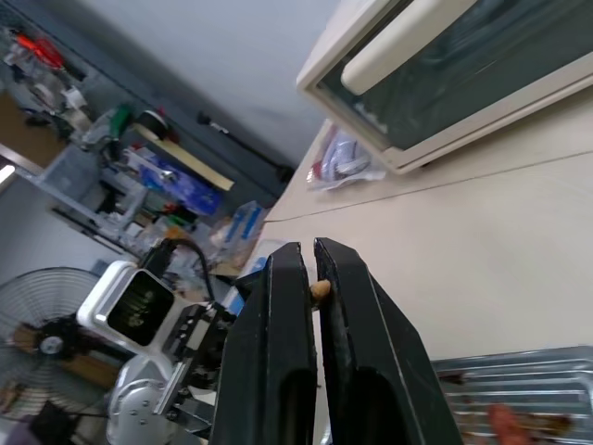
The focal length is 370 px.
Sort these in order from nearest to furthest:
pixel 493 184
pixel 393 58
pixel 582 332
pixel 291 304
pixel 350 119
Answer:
pixel 291 304 < pixel 582 332 < pixel 393 58 < pixel 493 184 < pixel 350 119

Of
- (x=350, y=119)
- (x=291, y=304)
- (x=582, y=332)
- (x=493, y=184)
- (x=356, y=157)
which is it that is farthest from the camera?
(x=356, y=157)

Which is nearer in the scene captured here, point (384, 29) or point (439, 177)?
point (384, 29)

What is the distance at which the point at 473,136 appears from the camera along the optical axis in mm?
357

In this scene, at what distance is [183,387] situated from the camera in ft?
0.739

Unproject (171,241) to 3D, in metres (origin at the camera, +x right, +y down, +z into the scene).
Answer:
(-0.092, 0.015, 0.282)

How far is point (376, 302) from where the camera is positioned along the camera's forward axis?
0.231ft

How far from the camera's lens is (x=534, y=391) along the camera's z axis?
8.41 inches

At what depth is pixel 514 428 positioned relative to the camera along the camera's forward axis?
21.1cm

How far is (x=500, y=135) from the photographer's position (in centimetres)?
37.8

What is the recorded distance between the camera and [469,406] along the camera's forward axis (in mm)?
237

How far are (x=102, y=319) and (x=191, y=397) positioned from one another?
7.3 cm

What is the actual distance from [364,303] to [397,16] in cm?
27.3

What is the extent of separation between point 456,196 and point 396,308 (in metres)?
0.353

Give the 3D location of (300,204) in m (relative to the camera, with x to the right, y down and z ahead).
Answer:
(0.021, -0.037, 0.782)

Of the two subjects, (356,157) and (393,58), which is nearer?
(393,58)

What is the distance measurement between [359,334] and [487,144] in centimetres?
39.5

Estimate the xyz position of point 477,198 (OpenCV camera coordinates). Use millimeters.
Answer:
(183, -22, 356)

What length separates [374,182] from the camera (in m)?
0.554

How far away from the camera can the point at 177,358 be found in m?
0.241

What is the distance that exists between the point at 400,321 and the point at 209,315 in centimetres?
20.0

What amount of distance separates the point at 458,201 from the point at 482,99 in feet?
0.332
